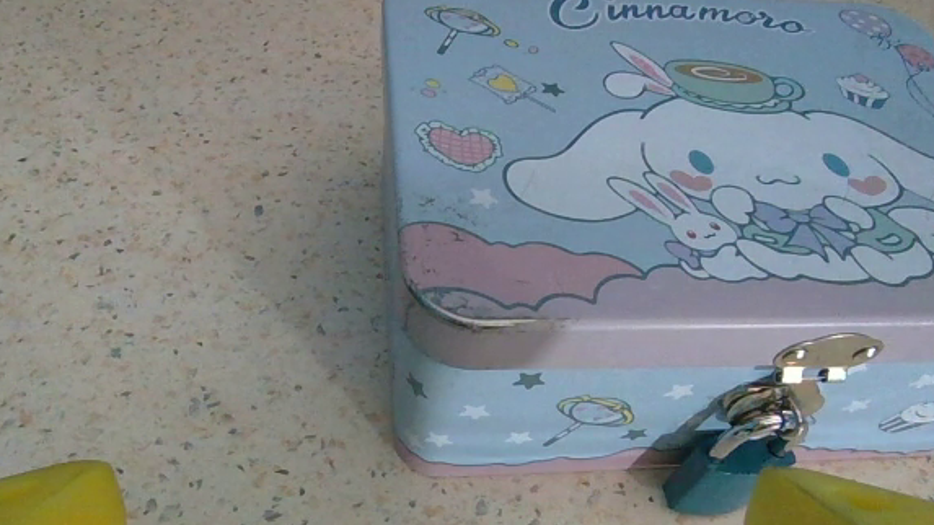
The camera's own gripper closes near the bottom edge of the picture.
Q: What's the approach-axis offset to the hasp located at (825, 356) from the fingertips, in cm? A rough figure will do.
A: 4 centimeters.
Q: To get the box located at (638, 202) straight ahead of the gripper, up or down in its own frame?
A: Up.
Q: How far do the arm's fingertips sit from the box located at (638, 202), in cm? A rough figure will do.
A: 8 centimeters.
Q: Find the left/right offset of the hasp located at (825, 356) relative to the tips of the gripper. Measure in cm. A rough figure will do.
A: 8 centimeters to the right.
